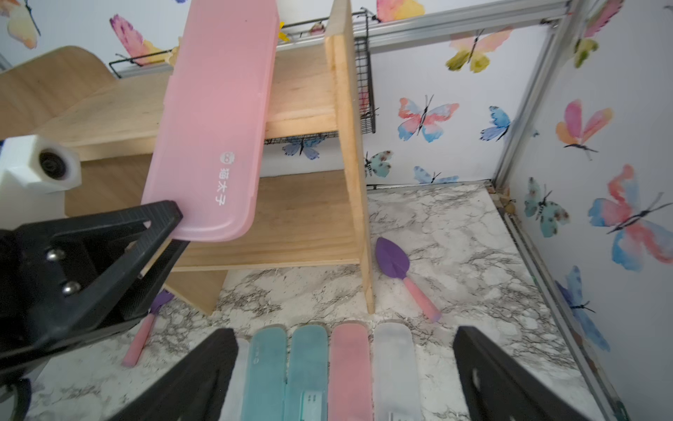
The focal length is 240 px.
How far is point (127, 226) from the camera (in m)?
0.14
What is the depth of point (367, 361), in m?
0.45
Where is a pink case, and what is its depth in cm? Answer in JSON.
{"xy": [204, 168], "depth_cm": 17.1}
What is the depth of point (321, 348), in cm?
47.6
